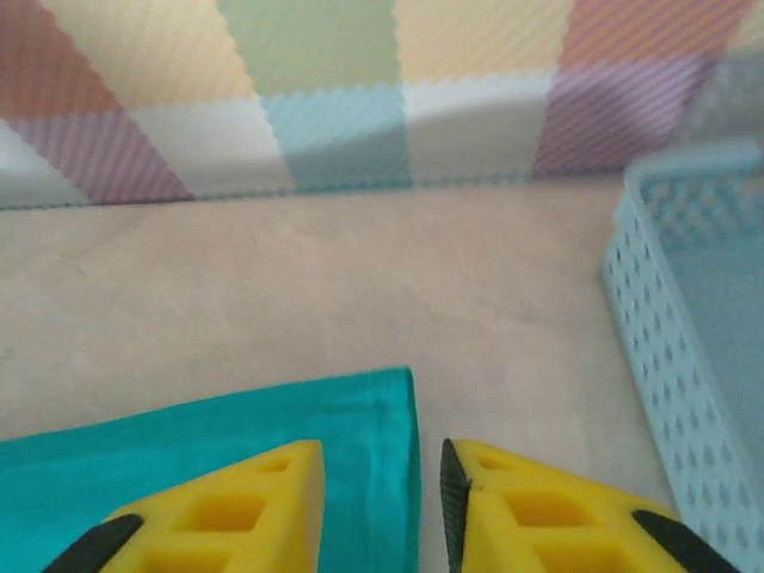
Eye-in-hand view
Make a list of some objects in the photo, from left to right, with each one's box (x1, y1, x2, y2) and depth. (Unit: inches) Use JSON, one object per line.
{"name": "teal cloth", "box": [0, 368, 421, 573], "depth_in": 9.8}
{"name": "colorful checkered fabric", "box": [0, 0, 764, 208], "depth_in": 11.3}
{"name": "light blue plastic basket", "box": [603, 140, 764, 573], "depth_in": 10.8}

